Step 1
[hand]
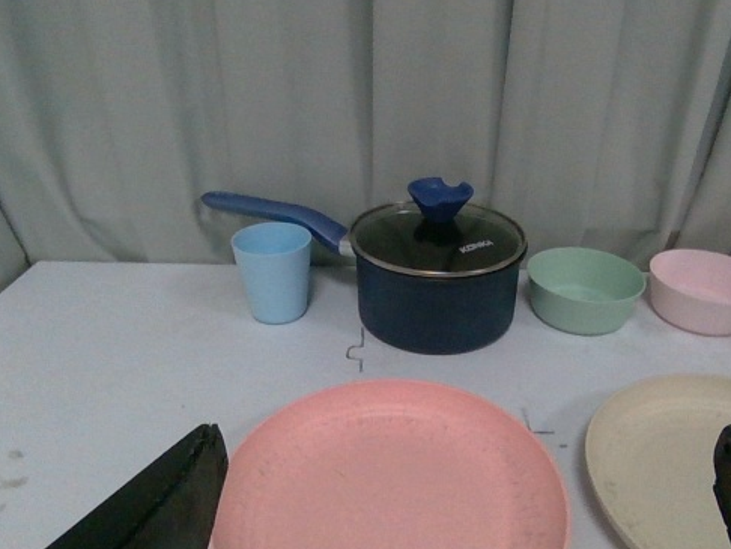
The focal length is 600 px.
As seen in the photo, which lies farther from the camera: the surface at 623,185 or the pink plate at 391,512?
surface at 623,185
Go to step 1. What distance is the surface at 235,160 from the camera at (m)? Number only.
0.630
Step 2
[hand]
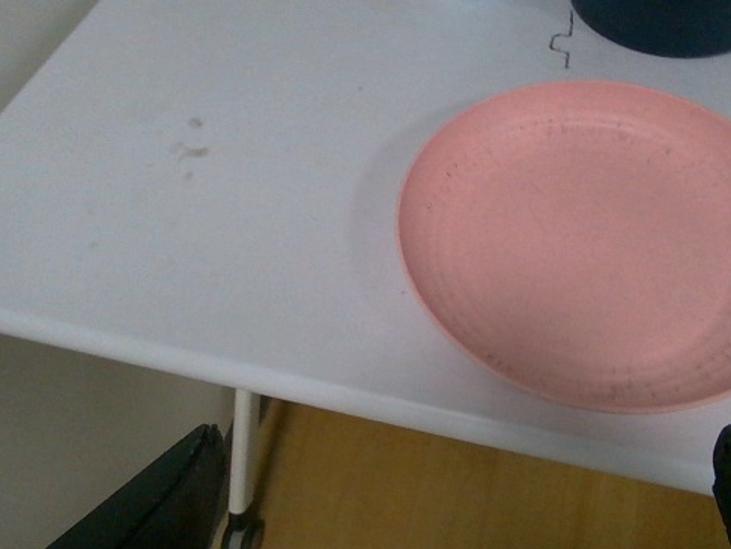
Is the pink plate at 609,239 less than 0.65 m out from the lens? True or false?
True
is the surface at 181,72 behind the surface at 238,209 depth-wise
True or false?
True
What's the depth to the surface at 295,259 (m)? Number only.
0.359
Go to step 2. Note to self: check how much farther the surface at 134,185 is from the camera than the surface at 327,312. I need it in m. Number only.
0.073
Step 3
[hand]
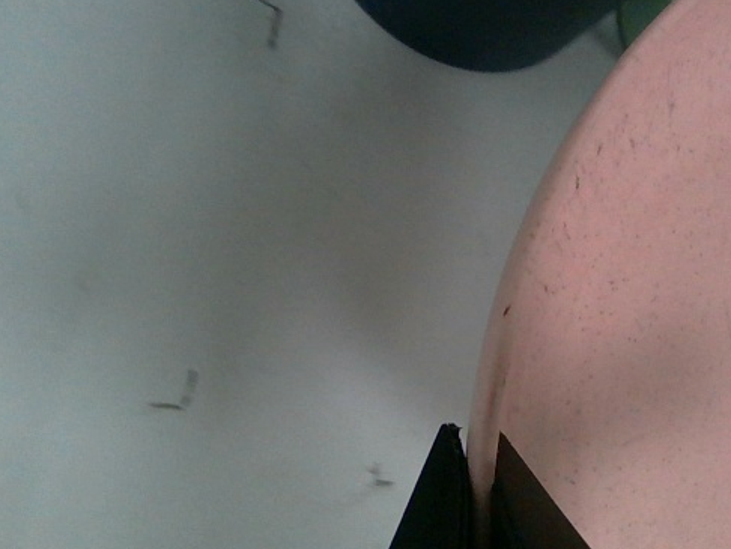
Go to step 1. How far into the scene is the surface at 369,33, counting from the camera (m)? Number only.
0.562
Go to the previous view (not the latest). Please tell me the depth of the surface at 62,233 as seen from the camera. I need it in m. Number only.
0.385
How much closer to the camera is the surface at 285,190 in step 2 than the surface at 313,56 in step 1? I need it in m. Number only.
0.178
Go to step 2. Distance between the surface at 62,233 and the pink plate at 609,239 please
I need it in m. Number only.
0.334
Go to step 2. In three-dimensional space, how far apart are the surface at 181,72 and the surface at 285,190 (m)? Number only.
0.159
